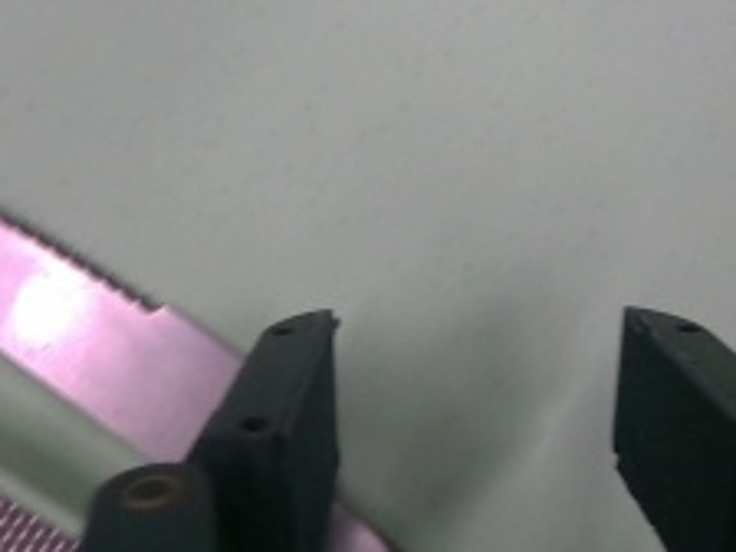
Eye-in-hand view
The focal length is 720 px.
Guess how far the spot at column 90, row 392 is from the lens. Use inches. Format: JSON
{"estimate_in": 4.8}
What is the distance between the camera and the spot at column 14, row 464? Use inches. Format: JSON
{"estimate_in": 4.6}
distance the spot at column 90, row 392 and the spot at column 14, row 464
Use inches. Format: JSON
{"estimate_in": 0.6}
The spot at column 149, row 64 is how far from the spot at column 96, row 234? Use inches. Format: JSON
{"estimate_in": 1.2}
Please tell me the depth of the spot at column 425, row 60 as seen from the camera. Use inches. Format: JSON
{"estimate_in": 5.2}
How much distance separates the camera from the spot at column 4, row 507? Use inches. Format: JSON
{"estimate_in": 4.7}
